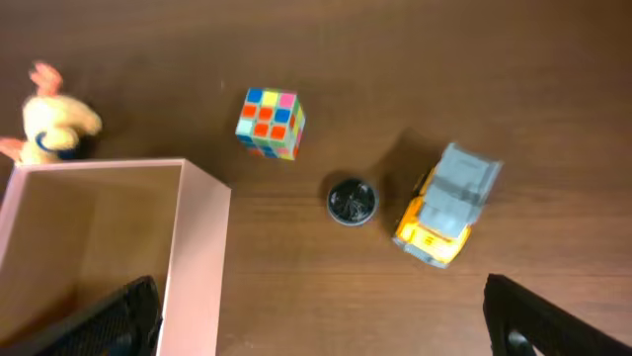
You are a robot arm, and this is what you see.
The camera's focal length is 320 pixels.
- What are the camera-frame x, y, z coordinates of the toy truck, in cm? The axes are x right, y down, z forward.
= [11.0, 2.7, 26.6]
